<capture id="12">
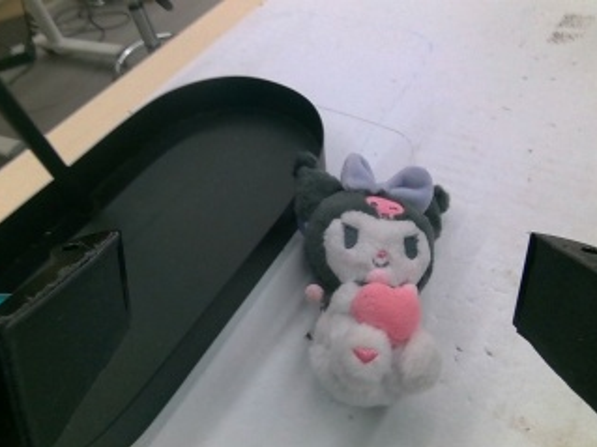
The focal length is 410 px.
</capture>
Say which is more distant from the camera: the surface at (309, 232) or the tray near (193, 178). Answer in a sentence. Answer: Of the surface at (309, 232) and the tray near (193, 178), the one farther from the camera is the tray near (193, 178).
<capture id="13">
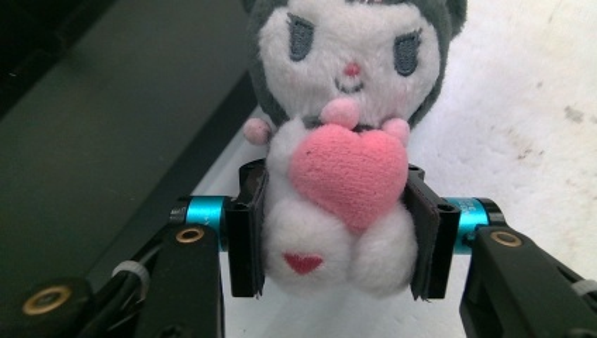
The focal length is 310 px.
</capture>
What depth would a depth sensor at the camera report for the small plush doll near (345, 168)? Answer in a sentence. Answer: The small plush doll near (345, 168) has a depth from the camera of 2.3 inches.
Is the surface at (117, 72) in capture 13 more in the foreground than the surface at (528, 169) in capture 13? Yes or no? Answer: no
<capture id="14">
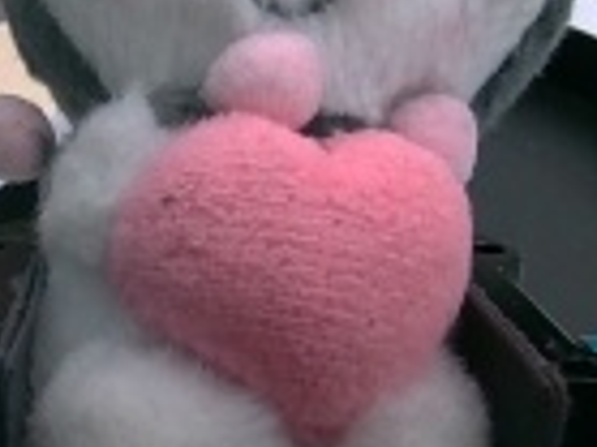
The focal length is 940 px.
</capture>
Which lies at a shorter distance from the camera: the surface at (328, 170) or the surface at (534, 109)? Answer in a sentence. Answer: In the depth comparison of the surface at (328, 170) and the surface at (534, 109), the closer one is the surface at (328, 170).
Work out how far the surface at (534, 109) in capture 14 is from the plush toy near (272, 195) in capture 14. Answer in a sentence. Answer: Taking depth into account, the surface at (534, 109) in capture 14 and the plush toy near (272, 195) in capture 14 are 13.6 inches apart.
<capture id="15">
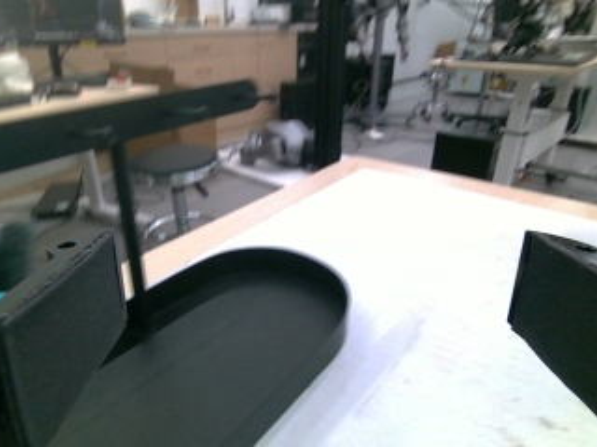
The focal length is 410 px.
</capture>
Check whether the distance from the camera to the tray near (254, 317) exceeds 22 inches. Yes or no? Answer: no
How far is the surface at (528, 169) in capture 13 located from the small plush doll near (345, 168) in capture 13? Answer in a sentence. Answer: A string stretched from the surface at (528, 169) in capture 13 to the small plush doll near (345, 168) in capture 13 would measure 5.2 inches.
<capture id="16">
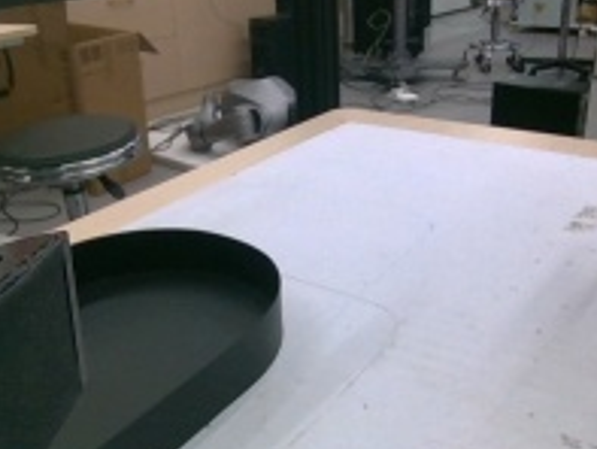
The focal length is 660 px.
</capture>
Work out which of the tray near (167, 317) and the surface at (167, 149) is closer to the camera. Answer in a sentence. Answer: Comparing the tray near (167, 317) and the surface at (167, 149), the smaller distance from the camera belongs to the tray near (167, 317).
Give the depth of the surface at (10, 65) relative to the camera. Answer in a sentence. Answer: The surface at (10, 65) lies at roughly 90.2 inches from the camera.
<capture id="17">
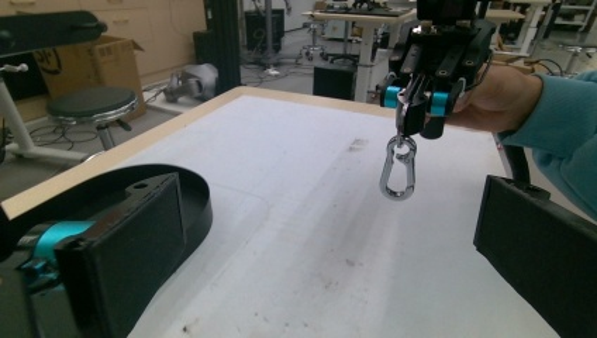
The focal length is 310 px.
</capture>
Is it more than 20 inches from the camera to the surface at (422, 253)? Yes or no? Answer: no
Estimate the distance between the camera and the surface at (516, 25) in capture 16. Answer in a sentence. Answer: Along the camera's viewing axis, the surface at (516, 25) in capture 16 is 177.6 inches out.
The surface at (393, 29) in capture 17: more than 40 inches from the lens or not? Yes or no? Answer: yes
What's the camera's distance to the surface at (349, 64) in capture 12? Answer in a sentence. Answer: The surface at (349, 64) in capture 12 appears at a camera distance of 14.2 inches.
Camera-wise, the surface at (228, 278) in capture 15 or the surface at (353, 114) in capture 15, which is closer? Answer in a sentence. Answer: Of the surface at (228, 278) in capture 15 and the surface at (353, 114) in capture 15, nearest the camera position is the surface at (228, 278) in capture 15.
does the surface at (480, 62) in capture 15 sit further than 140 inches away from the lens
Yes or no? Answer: no
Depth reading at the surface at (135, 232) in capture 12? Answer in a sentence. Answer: The estimated depth of the surface at (135, 232) in capture 12 from the camera is 10.7 inches.
